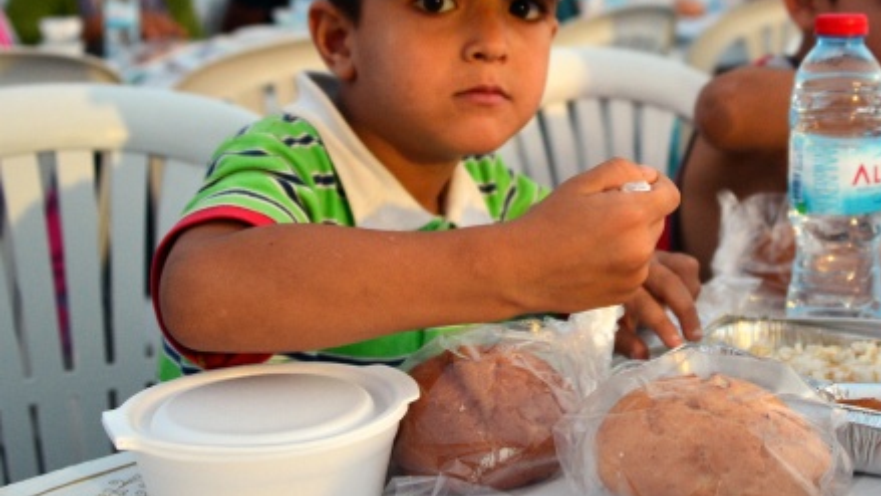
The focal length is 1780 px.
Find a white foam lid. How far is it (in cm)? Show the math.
Location: (263, 410)
Endpoints: (151, 420), (374, 402)
Size in pixels = √((374 - 151)² + (420 - 402)²) = 224 px
Real size ≈ 10.8 cm
Distance from the camera = focal length × real size / size in pixels = 1780 × 10.8 / 224 = 85.8 cm
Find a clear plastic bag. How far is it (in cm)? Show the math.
Location: (703, 442)
Endpoints: (556, 444), (837, 442)
Size in pixels = √((837 - 556)² + (444 - 442)²) = 281 px
Real size ≈ 13.1 cm
Distance from the camera = focal length × real size / size in pixels = 1780 × 13.1 / 281 = 83.0 cm
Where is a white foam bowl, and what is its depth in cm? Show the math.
Location: (263, 446)
Endpoints: (139, 462), (396, 430)
Size in pixels = √((396 - 139)² + (462 - 430)²) = 259 px
Real size ≈ 12.2 cm
Distance from the camera = focal length × real size / size in pixels = 1780 × 12.2 / 259 = 83.8 cm
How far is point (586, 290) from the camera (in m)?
0.916
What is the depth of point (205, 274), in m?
0.916
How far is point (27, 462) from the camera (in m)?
1.234
